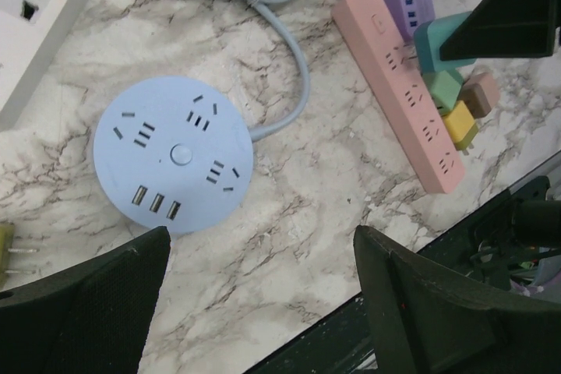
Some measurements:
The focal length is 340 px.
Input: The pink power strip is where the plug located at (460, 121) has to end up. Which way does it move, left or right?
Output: Left
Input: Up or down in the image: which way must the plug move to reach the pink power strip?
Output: Up
